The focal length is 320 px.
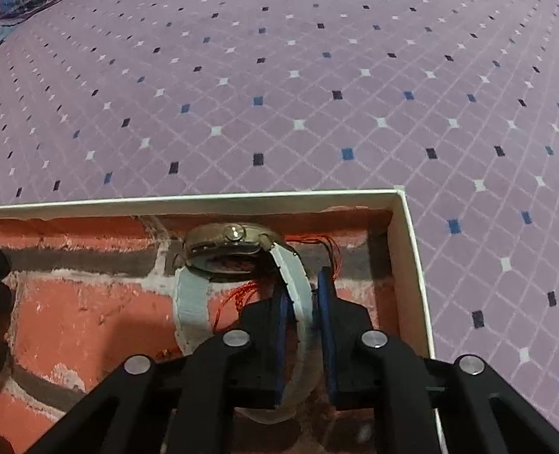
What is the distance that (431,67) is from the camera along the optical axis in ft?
0.693

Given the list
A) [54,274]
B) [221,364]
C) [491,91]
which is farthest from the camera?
[491,91]

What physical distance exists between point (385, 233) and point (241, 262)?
0.072 metres

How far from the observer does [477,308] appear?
131 mm

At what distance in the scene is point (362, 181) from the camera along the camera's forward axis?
0.170 meters

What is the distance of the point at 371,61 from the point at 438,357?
21.1 centimetres

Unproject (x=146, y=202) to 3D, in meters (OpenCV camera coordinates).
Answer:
(-0.063, -0.010, 0.140)

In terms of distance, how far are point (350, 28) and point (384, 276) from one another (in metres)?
0.228

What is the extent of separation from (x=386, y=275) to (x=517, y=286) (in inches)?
2.98

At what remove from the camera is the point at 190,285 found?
0.449 feet

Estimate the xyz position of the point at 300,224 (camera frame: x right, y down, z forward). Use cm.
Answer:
(1.0, -0.1, 14.8)

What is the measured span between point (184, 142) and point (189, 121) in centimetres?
1.9

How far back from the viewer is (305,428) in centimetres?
11.6

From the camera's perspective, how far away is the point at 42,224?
16.2 cm

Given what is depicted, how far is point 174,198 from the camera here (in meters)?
0.137

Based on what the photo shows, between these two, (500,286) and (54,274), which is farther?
(54,274)

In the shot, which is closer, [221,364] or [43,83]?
[221,364]

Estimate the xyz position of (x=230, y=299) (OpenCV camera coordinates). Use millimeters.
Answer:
(-23, 33, 142)

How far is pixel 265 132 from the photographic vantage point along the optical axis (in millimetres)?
191

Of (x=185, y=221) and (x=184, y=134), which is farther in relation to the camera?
(x=184, y=134)

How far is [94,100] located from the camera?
0.779 ft

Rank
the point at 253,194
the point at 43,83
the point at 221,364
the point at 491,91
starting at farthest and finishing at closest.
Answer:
the point at 43,83, the point at 491,91, the point at 253,194, the point at 221,364

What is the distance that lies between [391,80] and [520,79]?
13.5 centimetres
